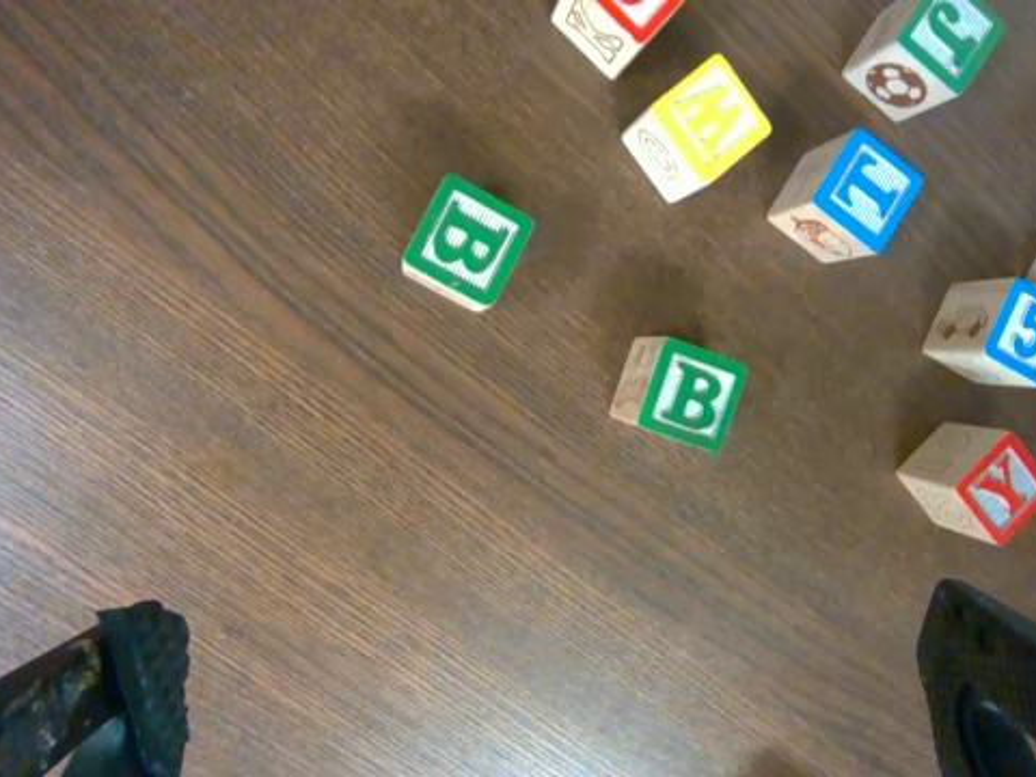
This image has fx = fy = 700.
(1) Turn the photo upside down with a half-turn. Is the block at (706,126) then to the right or left of the red-faced cube at (974,478)?
Solution: right
(2) Should a centred tool travel away from or towards the right side of the frame to grab the red-faced cube at (974,478)?
Solution: towards
(3) Cropping slivers off the image's upper edge, which object is lost sooner, the block at (706,126) or the red-faced cube at (974,478)?
Solution: the block
(4) Compared with the red-faced cube at (974,478), does the block at (706,126) have more room between it and the photo's top edge?
Solution: no
